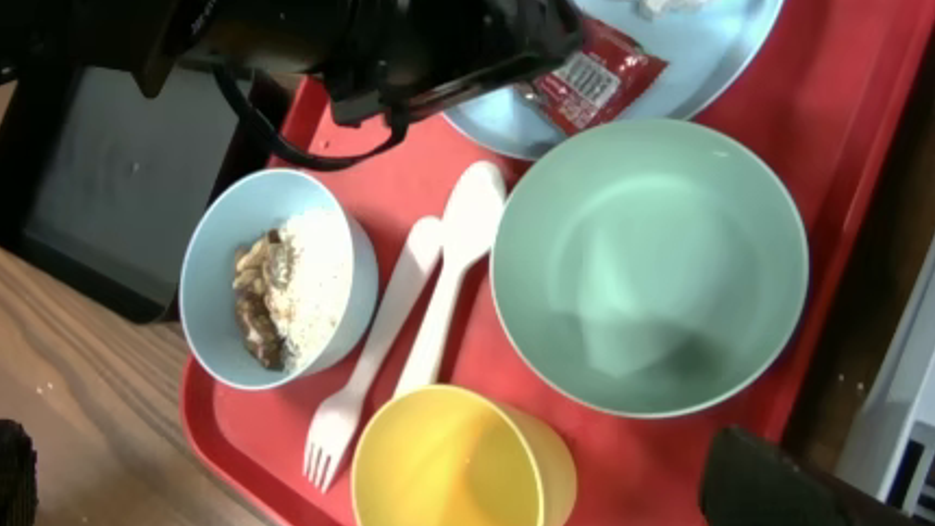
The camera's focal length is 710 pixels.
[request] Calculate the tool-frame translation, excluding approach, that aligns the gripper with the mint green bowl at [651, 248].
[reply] right 12.7 centimeters and down 8.0 centimeters
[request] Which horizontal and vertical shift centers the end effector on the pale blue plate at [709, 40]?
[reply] right 15.9 centimeters and up 0.3 centimeters
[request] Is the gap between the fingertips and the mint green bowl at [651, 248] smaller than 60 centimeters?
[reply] yes
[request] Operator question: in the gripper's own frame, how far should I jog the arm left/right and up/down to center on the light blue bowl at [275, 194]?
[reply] left 5.5 centimeters and down 9.4 centimeters
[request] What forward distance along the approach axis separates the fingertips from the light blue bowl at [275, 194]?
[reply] 29.8 centimeters
